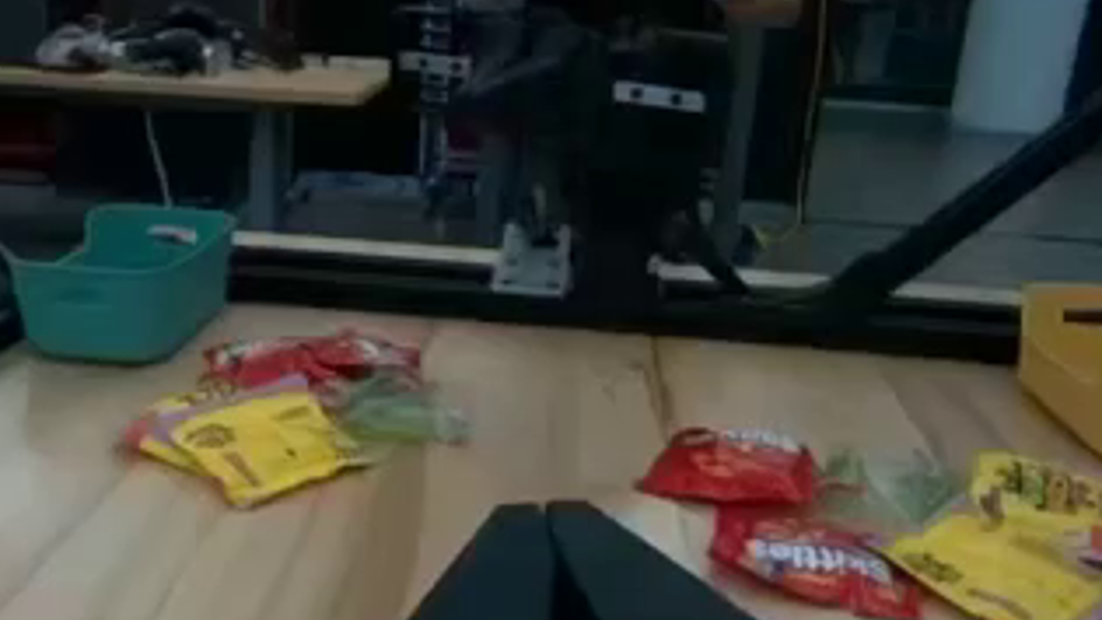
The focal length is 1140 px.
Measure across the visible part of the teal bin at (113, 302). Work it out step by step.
Physical size ≈ 12.9 cm
Opposite edges: (14, 277), (224, 290)
Apparent size = sqrt((224 - 14)^2 + (290 - 277)^2) = 210 px
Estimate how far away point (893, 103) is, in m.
4.875
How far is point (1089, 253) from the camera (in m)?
3.827
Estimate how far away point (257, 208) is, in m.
2.845
